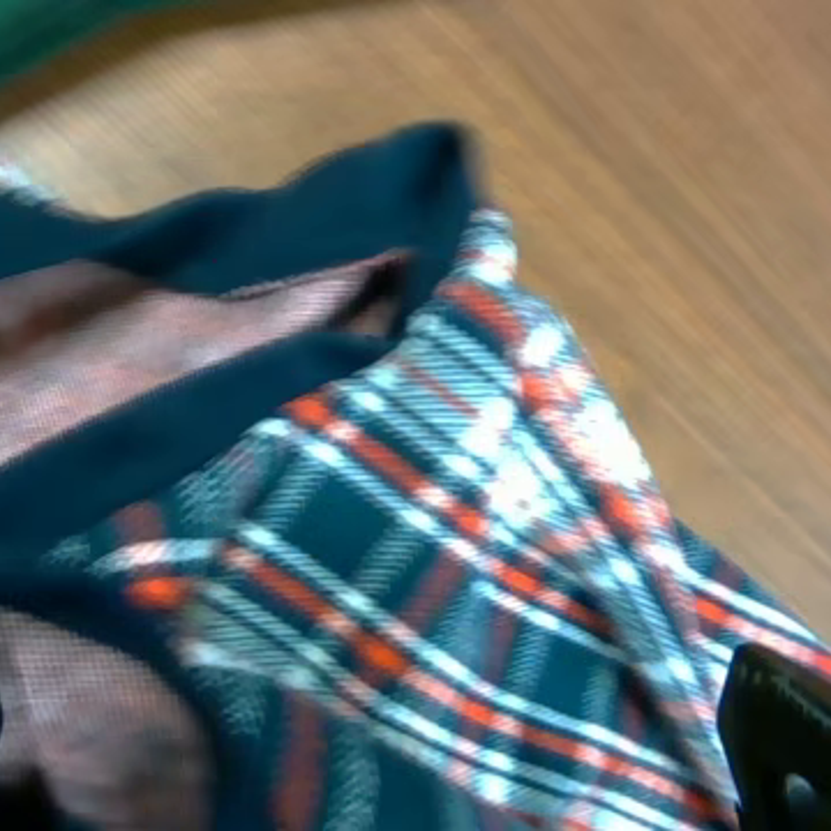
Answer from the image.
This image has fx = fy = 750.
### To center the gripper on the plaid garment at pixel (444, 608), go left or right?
right

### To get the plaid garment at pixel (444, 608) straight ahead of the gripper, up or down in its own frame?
down

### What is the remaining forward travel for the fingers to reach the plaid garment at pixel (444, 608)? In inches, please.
2.7

